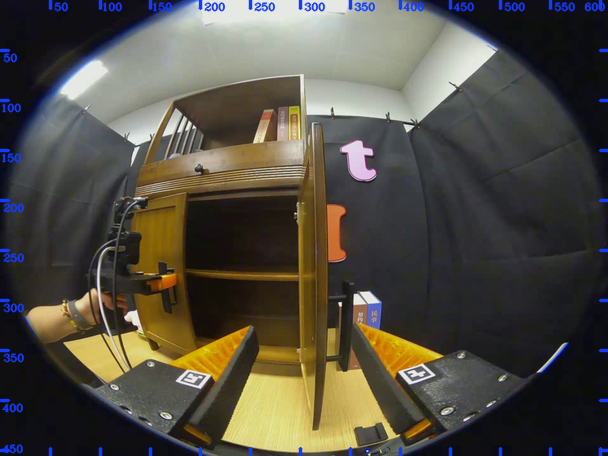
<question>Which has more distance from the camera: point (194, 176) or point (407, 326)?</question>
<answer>Point (407, 326).</answer>
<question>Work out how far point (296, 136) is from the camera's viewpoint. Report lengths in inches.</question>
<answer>25.7 in.</answer>
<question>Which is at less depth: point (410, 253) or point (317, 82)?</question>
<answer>Point (410, 253).</answer>
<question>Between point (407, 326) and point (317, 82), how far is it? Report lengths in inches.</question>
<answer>108.2 in.</answer>
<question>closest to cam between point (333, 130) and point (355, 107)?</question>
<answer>Point (333, 130).</answer>
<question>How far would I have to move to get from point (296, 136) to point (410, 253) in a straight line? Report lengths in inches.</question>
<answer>32.8 in.</answer>
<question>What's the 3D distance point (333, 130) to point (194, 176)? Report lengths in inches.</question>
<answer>36.5 in.</answer>
